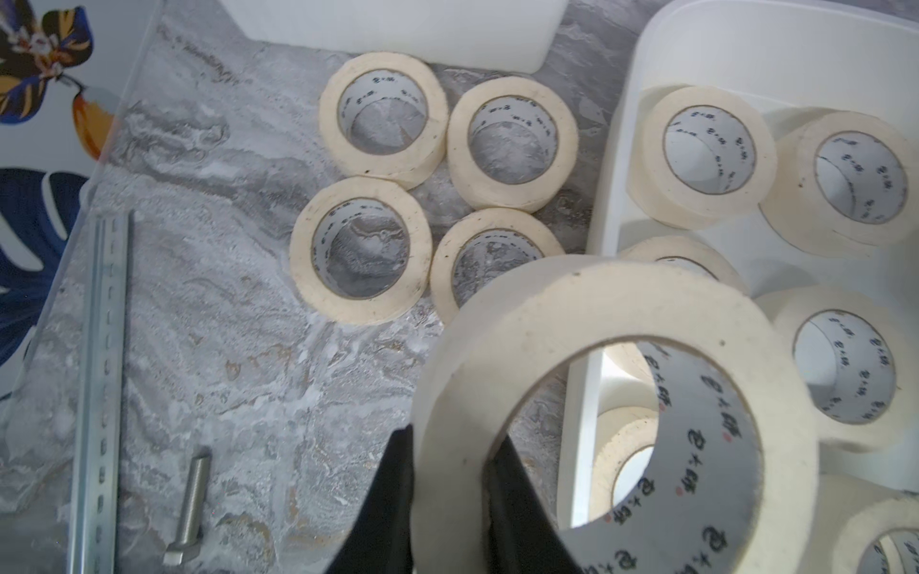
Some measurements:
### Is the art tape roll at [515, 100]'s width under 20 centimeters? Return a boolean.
true

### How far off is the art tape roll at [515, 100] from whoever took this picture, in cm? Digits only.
29.2

